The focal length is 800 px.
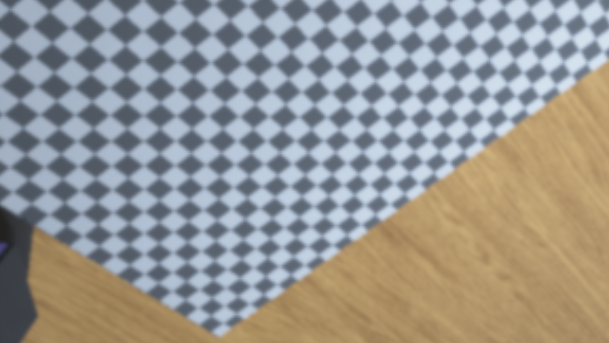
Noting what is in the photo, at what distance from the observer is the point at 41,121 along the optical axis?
1.146 feet

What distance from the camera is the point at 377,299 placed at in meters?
1.80

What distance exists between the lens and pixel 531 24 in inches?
14.12

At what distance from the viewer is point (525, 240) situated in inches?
69.69

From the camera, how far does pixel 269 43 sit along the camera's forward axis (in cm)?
34.4

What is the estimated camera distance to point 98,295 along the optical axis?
1.64 metres

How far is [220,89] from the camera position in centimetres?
35.4

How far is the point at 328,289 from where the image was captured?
5.736 feet
